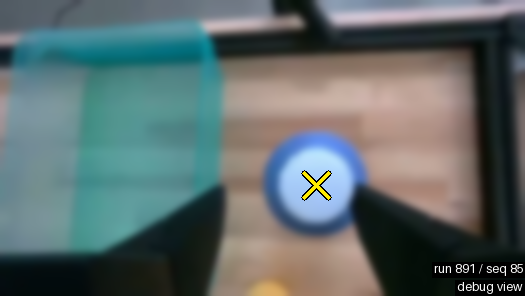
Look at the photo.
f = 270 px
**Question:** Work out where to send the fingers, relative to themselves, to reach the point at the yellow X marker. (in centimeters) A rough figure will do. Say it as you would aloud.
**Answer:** One centimetre right, one centimetre up, one centimetre back

